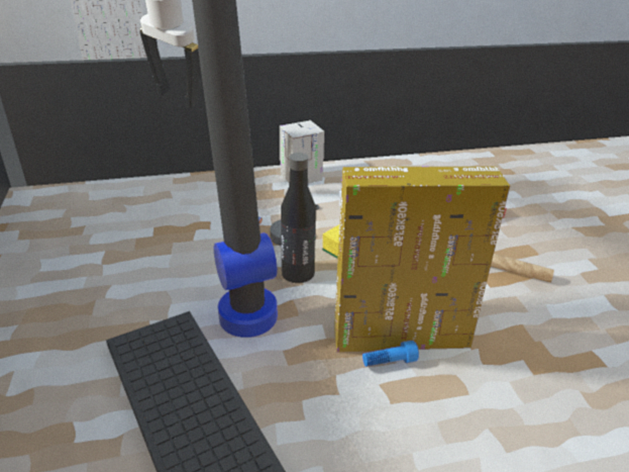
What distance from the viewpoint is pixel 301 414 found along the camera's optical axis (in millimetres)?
748

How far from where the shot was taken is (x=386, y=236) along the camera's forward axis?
2.380ft

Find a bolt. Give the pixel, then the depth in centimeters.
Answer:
(393, 355), 80.9 centimeters

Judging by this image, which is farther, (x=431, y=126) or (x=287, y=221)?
(x=431, y=126)

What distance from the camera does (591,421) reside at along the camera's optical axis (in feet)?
2.441

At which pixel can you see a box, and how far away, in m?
(415, 255), 0.746 m

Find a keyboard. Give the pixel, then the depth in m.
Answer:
(202, 432), 0.708 m

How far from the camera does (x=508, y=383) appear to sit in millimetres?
797

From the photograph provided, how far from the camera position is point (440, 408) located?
75.9 centimetres

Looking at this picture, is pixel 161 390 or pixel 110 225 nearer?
pixel 161 390

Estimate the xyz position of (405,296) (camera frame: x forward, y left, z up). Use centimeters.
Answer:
(78.6, -12.9, -8.6)

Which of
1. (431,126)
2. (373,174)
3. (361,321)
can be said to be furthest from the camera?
(431,126)

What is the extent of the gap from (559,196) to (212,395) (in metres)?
0.909

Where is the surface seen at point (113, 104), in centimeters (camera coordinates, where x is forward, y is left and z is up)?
(135.9, 48.8, 32.0)

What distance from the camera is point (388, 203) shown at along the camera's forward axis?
0.697m

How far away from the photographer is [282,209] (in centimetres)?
91.2

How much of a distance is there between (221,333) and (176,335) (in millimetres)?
69

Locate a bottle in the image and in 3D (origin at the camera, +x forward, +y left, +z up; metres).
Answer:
(298,224), at (0.907, 0.026, 0.018)

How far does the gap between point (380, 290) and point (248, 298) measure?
202 mm

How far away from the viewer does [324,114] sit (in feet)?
4.913

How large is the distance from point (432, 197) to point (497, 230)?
4.25 inches
